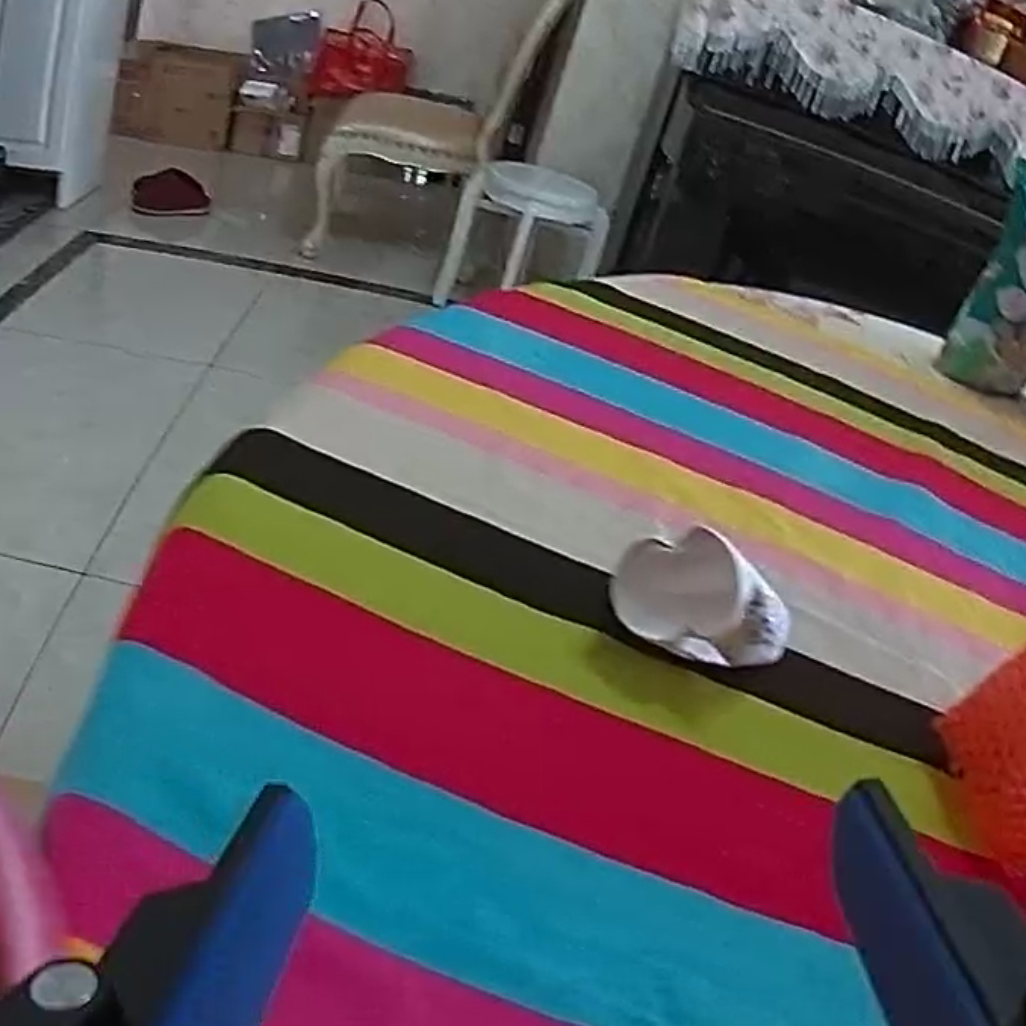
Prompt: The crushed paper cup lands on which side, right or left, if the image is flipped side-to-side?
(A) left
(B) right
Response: A

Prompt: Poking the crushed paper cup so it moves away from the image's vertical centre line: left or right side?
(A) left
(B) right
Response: A

